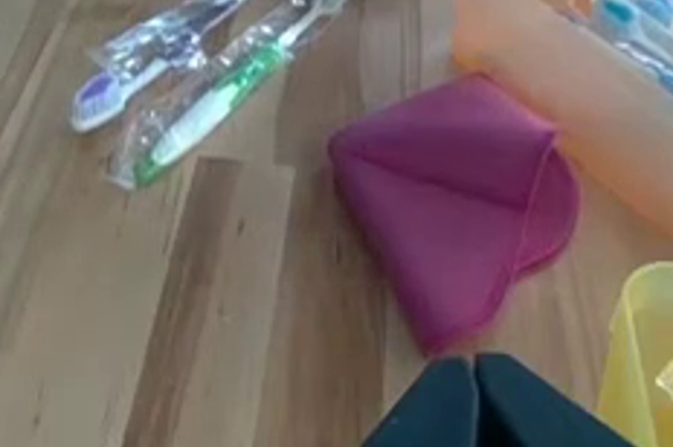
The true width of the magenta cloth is 9 centimeters.
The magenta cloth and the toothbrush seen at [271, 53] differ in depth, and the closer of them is the magenta cloth.
